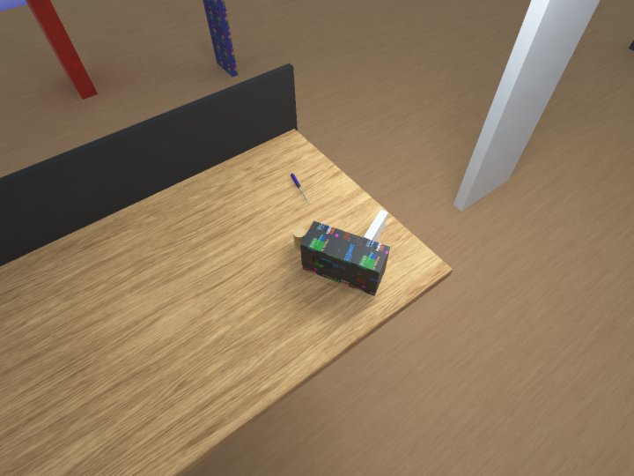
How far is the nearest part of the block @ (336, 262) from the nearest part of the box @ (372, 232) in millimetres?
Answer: ~34 mm
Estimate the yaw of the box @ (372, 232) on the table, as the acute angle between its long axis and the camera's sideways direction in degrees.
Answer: ~60°
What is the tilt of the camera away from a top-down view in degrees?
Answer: ~37°
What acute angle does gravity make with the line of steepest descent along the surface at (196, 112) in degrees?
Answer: ~0°
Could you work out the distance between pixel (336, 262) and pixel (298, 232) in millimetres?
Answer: ~140 mm
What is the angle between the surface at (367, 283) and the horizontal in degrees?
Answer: ~90°
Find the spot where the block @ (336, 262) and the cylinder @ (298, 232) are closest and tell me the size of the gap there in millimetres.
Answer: ~18 mm
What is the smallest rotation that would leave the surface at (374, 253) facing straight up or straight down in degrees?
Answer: ~0°
